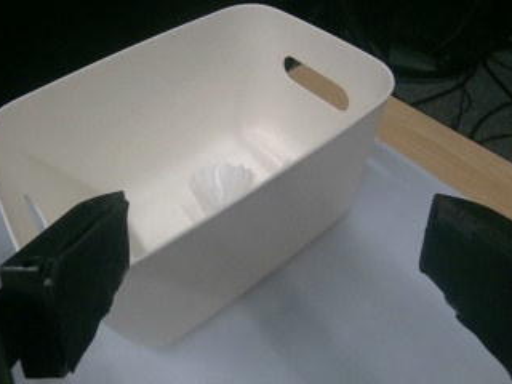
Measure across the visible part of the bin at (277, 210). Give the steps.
Physical size ≈ 22.3 cm
Opposite edges: (147, 40), (258, 281)
Size in the image = sqrt((258 - 147)^2 + (281 - 40)^2) = 265 px
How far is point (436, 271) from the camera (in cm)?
8.6
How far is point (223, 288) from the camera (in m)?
0.258
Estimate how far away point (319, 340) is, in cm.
27.5
